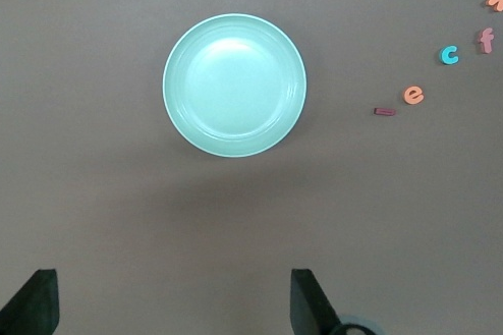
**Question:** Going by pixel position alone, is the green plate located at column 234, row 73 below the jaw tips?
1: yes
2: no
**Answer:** 2

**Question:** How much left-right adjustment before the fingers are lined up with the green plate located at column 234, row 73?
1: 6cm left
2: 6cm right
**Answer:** 2

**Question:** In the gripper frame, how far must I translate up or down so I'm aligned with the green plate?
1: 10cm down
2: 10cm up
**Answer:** 2

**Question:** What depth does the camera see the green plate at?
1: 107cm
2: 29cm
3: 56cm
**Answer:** 3

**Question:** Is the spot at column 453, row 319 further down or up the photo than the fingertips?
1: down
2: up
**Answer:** 1

